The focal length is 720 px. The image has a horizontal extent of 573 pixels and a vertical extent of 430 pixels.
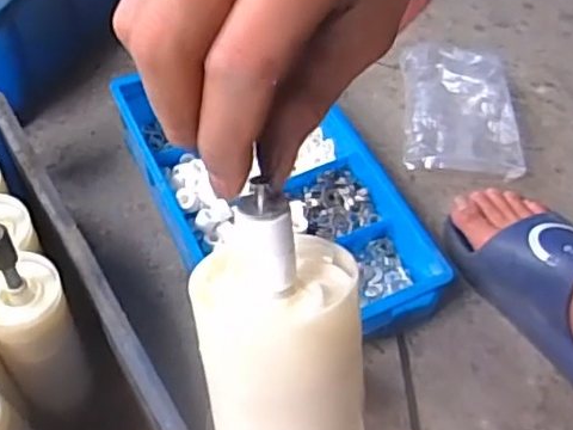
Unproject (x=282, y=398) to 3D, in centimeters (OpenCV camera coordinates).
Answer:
(-0.2, 6.4, 24.8)

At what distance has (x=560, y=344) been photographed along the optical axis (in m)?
0.66

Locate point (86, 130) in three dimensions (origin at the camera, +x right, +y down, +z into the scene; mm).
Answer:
(-225, -93, 811)

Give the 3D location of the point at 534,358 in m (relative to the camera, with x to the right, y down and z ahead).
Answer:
(0.232, 0.136, 0.676)

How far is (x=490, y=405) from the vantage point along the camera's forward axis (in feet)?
2.13

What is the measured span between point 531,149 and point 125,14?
0.69 m

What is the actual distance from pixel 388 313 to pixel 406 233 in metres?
0.09

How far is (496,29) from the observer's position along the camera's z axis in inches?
37.55

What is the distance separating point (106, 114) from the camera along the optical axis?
825 mm

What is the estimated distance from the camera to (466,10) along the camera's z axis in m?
0.98

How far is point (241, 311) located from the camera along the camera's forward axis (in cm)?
24.6

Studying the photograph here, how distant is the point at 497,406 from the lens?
2.127 ft

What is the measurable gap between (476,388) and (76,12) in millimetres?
604

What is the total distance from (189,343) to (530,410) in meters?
0.32

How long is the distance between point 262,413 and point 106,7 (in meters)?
0.73

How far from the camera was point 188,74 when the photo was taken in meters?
0.21

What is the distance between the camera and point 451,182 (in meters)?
0.79
